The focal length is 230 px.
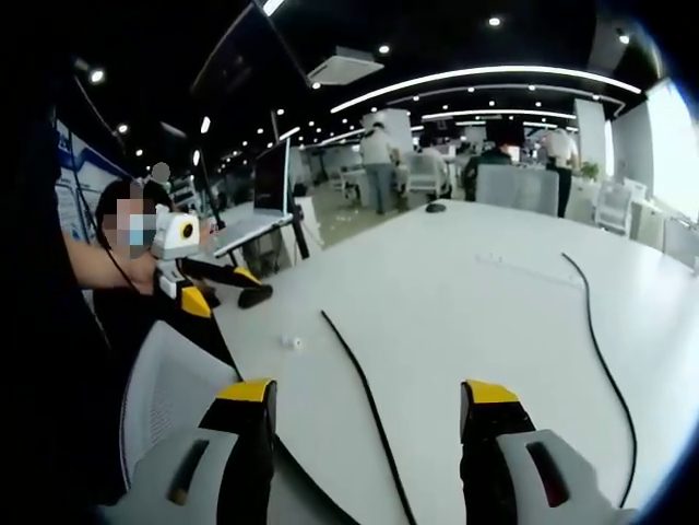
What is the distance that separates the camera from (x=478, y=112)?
4231 mm

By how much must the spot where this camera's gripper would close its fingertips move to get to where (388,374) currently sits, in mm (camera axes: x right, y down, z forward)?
(36, 82, 176)

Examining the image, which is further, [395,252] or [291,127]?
[291,127]

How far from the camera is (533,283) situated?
16.01 inches

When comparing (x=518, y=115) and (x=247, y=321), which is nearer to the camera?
(x=247, y=321)

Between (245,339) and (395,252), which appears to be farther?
(395,252)

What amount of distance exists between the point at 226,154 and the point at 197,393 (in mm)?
5660

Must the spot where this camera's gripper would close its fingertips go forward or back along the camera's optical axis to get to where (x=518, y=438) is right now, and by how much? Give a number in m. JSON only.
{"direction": "back", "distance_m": 0.078}

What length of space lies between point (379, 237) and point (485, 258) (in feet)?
1.22

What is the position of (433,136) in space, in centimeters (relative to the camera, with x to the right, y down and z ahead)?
(119.8, -221.7, 316.6)

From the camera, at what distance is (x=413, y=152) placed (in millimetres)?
2940

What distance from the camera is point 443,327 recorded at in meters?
0.36

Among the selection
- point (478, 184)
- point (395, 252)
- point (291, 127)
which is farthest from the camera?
point (291, 127)

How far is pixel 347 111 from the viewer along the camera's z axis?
4.92m

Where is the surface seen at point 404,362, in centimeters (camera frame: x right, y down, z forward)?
(6.6, 13.2, 31.6)

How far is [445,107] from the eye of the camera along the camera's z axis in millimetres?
4528

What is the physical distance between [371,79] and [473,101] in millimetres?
2733

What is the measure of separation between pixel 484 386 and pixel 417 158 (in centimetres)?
329.0

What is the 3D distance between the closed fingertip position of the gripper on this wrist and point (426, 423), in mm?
169

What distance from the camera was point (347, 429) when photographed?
0.766ft

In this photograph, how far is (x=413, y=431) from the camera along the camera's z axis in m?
0.22

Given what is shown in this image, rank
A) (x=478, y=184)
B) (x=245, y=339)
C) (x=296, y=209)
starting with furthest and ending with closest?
1. (x=478, y=184)
2. (x=296, y=209)
3. (x=245, y=339)

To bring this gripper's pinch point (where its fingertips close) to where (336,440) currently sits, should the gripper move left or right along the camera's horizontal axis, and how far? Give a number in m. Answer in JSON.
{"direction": "left", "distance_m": 0.031}

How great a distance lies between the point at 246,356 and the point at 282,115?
5.70 m

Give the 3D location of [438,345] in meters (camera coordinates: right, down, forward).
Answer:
(0.122, 0.113, 0.331)

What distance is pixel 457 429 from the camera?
205 millimetres

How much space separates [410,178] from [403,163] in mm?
553
